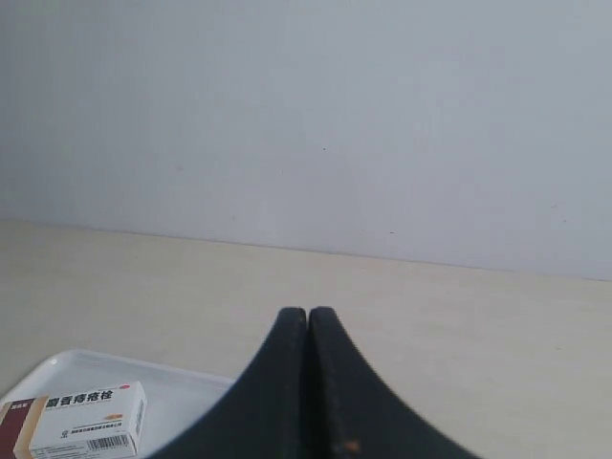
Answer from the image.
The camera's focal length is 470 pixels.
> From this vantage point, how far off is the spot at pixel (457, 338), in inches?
21 in
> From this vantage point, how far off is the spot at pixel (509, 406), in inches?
17 in
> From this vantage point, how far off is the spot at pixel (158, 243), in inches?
31 in
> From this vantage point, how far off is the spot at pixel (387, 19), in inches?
21 in
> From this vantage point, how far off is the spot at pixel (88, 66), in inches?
27 in
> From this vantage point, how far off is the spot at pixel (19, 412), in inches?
18 in
